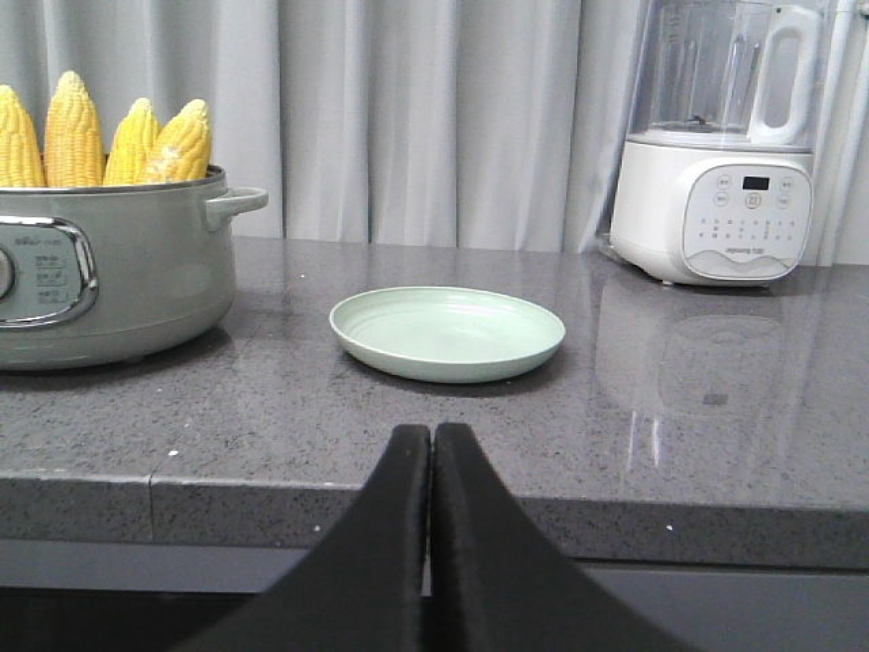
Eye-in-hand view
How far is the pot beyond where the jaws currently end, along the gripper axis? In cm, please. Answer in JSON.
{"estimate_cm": 33.9}

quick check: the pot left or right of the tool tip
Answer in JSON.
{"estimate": "left"}

